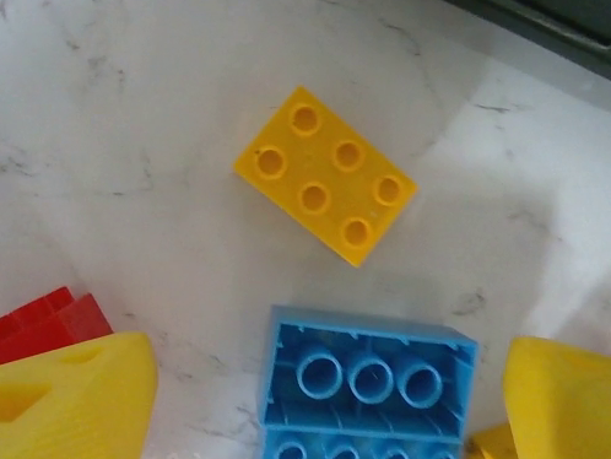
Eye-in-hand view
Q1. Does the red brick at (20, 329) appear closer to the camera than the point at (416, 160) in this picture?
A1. yes

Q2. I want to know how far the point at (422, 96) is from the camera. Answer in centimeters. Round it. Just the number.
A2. 16

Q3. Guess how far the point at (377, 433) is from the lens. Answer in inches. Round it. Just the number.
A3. 6

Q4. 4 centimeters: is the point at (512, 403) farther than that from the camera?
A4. yes

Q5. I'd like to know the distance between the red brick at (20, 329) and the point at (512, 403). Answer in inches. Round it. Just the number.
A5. 5

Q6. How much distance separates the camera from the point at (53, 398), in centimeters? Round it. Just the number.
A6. 7

